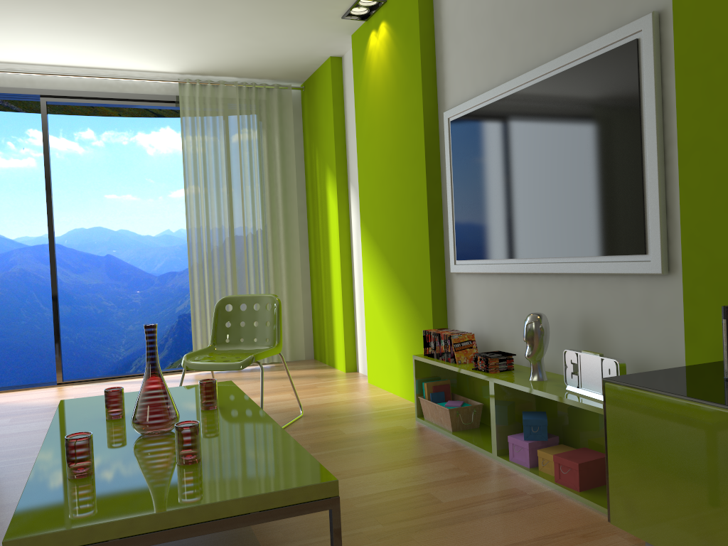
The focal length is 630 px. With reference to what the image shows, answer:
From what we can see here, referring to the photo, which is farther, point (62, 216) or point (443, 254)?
point (62, 216)

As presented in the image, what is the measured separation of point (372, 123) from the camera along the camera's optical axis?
4.47 m

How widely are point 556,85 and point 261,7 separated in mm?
2275

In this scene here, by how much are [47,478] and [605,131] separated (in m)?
2.30

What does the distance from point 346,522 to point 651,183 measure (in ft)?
5.42

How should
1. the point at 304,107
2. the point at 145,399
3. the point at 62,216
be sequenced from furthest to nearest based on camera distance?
1. the point at 62,216
2. the point at 304,107
3. the point at 145,399

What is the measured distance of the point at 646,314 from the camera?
238cm

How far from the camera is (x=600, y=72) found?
98.2 inches

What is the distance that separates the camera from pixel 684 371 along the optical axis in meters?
1.81

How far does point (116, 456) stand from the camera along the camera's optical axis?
2.04 metres

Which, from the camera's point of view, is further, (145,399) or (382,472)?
(382,472)

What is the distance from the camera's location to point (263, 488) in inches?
66.2

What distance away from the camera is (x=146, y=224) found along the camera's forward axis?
1138 centimetres

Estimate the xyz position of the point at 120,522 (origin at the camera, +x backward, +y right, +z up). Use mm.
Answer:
(-1518, -586, -602)

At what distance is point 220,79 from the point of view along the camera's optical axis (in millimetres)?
5741

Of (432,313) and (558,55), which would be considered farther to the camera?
(432,313)

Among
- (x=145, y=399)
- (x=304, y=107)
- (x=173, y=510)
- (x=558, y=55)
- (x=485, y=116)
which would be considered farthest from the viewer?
(x=304, y=107)

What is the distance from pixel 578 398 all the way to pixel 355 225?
3.04m

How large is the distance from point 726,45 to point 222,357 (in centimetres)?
289

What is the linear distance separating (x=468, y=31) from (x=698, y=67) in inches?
64.7

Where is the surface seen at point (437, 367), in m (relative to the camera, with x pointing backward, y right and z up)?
(-3.67, 0.43, -0.55)

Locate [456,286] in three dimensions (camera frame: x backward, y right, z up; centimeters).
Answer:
(-370, 54, -8)

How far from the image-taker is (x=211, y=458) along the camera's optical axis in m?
1.97
